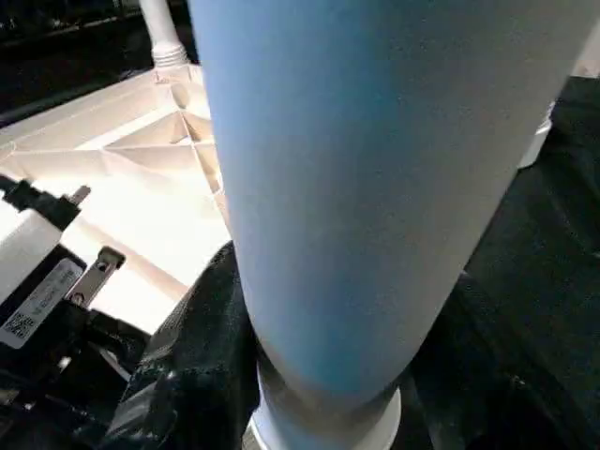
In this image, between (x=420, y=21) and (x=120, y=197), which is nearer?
(x=420, y=21)

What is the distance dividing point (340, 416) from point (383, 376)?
1.8cm

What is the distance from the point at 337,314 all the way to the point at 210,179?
0.326 meters

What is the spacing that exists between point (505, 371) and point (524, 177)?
0.335 m

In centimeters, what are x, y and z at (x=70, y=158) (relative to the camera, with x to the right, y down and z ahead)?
(-26.4, -8.1, 41.9)

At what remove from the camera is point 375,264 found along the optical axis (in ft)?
0.175

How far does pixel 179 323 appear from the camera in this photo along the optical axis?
7.0cm

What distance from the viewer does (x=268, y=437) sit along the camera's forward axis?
113 mm

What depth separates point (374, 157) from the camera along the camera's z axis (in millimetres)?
42

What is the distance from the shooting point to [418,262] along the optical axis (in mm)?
55

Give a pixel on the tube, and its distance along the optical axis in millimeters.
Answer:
[375,187], 44 millimeters

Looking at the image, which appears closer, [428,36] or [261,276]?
[428,36]

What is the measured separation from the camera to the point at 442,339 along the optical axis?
0.077m

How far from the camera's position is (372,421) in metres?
0.099

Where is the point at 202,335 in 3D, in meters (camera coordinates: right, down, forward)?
(-0.018, 0.019, 0.068)

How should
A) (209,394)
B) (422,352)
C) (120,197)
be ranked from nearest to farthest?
1. (209,394)
2. (422,352)
3. (120,197)

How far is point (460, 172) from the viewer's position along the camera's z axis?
0.045 meters

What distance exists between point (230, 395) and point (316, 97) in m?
0.053
